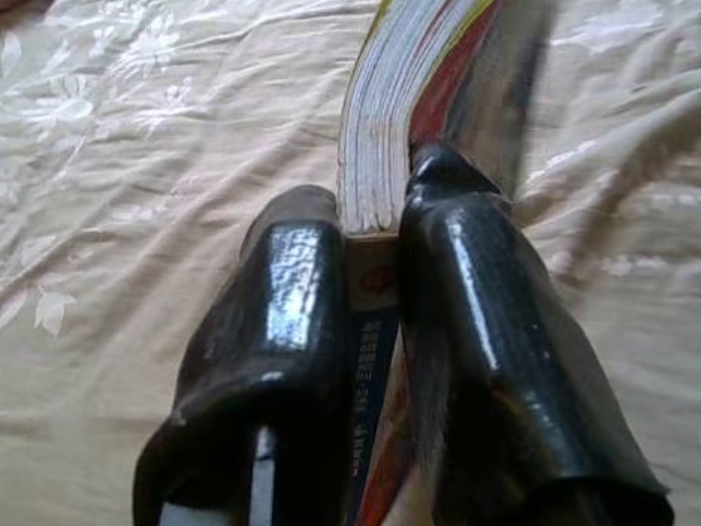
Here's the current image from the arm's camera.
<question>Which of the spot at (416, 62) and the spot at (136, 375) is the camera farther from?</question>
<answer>The spot at (136, 375).</answer>
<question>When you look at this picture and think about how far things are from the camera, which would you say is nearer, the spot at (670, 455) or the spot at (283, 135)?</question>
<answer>The spot at (670, 455).</answer>
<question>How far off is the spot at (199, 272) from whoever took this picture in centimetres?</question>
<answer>Approx. 41.9 cm.</answer>
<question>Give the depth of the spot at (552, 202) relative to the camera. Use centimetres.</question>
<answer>Approx. 36.1 cm.</answer>
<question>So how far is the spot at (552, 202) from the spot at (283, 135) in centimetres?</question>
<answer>Approx. 21.8 cm.</answer>
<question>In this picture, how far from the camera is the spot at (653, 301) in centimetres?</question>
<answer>Approx. 31.5 cm.</answer>
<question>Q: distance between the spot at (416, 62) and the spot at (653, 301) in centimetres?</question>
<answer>Approx. 28.0 cm.</answer>
